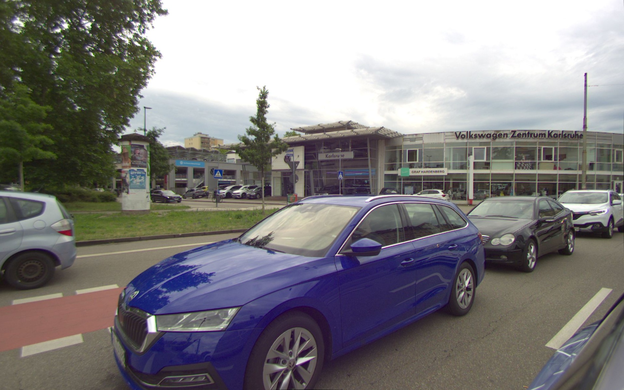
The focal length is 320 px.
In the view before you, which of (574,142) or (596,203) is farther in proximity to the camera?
(574,142)

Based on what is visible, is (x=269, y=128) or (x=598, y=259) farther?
(x=269, y=128)

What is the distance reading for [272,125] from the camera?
17.4 metres

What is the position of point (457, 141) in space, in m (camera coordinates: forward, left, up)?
(33.87, -15.66, 5.04)

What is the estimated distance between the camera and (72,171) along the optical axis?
22765 millimetres

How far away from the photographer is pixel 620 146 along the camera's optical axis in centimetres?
3329

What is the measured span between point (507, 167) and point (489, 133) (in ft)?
12.2

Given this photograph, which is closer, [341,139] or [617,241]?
[617,241]

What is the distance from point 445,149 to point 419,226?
32493 millimetres

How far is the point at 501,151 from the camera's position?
115 feet

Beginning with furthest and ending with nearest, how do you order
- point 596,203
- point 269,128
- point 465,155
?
point 465,155 → point 269,128 → point 596,203

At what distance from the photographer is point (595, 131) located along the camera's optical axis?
1278 inches

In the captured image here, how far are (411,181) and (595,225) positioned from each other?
102 ft

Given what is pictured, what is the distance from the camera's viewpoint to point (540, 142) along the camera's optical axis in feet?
110

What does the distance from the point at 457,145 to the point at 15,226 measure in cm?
3501

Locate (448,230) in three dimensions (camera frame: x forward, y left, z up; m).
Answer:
(3.99, -1.74, -0.47)

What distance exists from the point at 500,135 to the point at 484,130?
5.02ft

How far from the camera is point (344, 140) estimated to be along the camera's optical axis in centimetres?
4173

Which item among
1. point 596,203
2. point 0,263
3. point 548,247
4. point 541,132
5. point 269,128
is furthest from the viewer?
point 541,132

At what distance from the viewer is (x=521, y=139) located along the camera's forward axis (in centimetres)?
3220

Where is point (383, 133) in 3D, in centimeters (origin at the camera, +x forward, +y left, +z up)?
(3454, -810, 593)

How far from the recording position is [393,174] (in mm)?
38419

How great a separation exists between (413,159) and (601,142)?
18.8 m
